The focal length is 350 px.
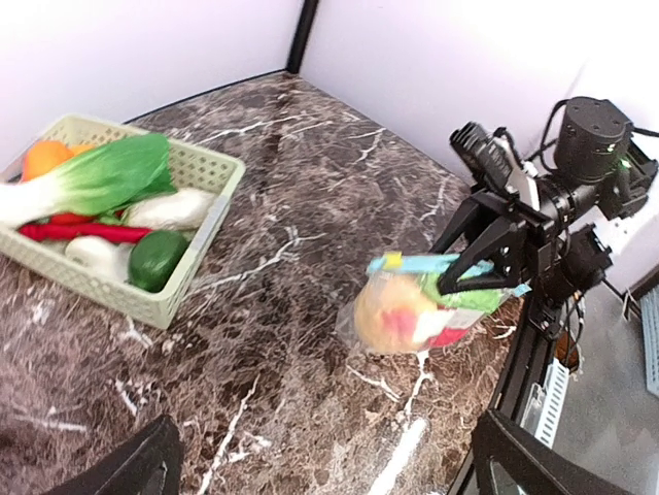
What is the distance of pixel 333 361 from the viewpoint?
372mm

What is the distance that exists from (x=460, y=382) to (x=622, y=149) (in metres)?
0.318

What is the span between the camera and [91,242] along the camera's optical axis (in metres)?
0.327

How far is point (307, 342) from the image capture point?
1.241ft

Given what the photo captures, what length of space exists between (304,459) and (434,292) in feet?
0.653

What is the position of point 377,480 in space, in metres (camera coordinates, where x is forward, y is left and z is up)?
(0.299, -0.056, -0.230)

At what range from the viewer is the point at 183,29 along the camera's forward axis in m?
0.520

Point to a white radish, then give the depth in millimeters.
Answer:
(170, 206), 378 millimeters

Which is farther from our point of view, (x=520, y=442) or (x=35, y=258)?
(x=35, y=258)

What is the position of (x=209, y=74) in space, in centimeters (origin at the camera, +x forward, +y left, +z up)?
(65.2, 23.2, 36.3)

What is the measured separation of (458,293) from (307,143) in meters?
0.417

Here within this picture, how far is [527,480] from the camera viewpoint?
61mm

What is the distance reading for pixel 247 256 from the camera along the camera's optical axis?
42.8 centimetres

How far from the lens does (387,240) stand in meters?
0.510

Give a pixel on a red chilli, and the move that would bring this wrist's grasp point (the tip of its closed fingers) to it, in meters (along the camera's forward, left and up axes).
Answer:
[82, 232], offset (0.242, 0.269, 0.073)

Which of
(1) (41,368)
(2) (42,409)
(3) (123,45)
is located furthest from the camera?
(3) (123,45)

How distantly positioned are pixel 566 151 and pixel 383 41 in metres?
0.595

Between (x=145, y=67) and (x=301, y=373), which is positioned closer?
(x=301, y=373)

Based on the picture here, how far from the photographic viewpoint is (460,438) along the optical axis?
1.133ft
